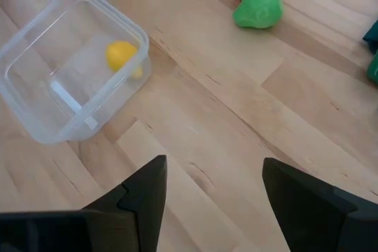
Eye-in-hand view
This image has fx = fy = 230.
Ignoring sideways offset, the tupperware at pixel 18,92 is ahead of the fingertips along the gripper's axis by 19.8 centimeters.
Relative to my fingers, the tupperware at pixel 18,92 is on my left.
